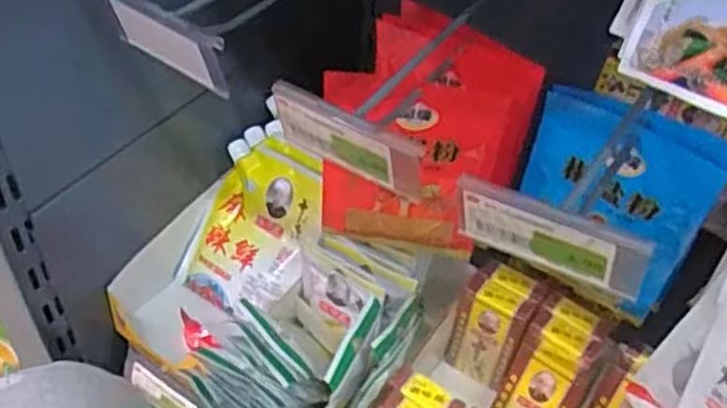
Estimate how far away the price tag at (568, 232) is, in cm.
38.4
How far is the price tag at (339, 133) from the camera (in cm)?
43.6
